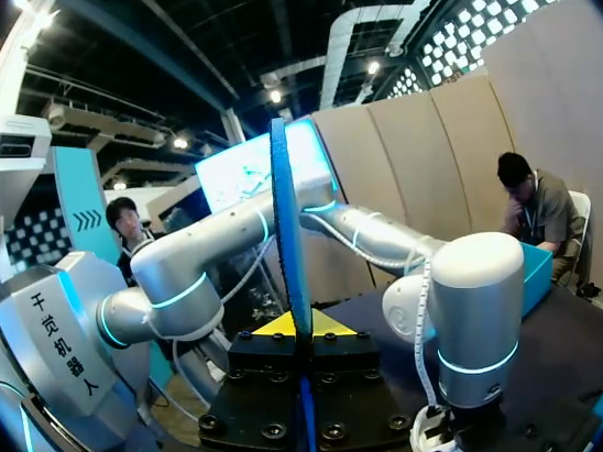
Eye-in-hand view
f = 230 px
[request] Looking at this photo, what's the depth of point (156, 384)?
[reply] 162.6 cm
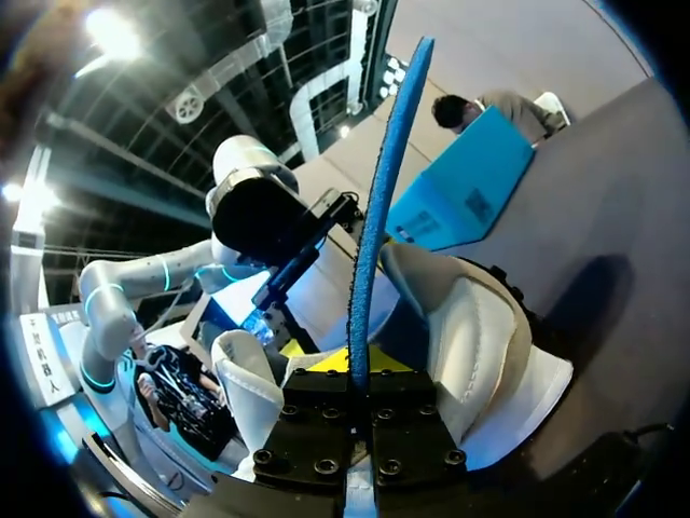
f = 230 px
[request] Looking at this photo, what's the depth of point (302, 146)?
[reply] 502.8 cm
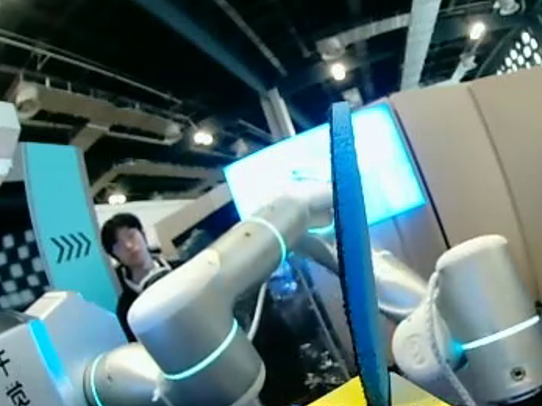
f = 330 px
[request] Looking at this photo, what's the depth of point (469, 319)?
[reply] 27.7 cm
